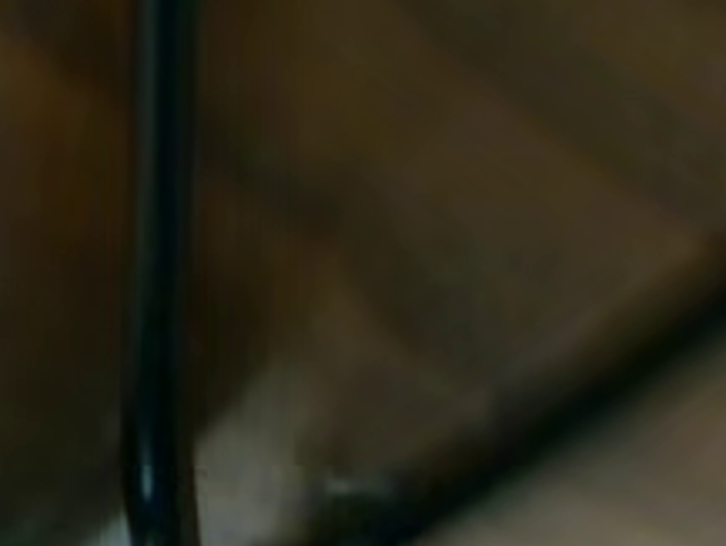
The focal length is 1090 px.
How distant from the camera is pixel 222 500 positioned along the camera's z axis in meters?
0.095

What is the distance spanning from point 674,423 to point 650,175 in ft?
0.076

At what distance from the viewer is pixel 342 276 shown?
0.292 feet

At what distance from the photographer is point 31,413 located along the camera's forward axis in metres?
0.088

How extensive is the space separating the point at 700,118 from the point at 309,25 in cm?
3.1

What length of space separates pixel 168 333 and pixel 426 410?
0.076 ft

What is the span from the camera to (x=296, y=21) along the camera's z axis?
3.12 inches

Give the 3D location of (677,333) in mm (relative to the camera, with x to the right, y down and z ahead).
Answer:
(25, 5, 98)

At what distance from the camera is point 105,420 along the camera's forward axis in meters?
0.090

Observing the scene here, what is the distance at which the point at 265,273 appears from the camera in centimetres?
8.7

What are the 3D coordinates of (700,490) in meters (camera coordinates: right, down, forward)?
(0.028, 0.019, 0.106)

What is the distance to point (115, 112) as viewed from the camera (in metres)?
0.079

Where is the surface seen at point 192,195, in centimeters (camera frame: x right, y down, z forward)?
(-1.3, -0.6, 8.3)

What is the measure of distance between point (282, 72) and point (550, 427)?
40 mm

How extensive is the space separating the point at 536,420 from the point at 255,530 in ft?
0.085

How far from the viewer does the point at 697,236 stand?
0.311ft

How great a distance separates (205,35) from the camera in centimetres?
7.8
